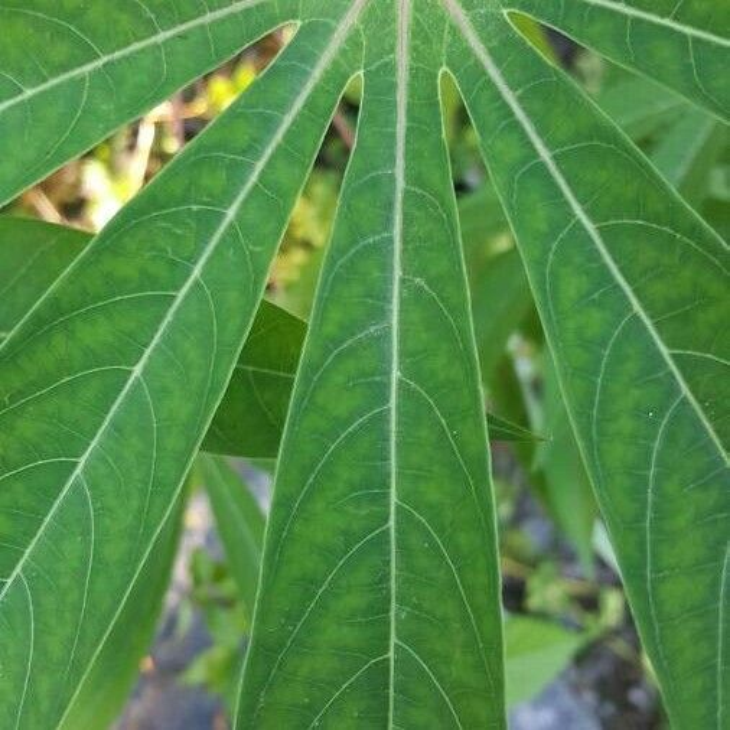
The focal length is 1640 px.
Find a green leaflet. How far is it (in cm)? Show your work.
Pixel: (235, 522)
Opposite edges: (217, 458), (250, 615)
Span in pixels = sqrt((250 - 217)^2 + (615 - 458)^2) = 160 px
Physical span ≈ 4.5 cm
Depth = focal length * physical span / span in pixels = 1640 * 4.5 / 160 = 46.1 cm
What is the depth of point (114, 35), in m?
0.326
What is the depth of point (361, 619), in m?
0.317
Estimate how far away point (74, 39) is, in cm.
32.4
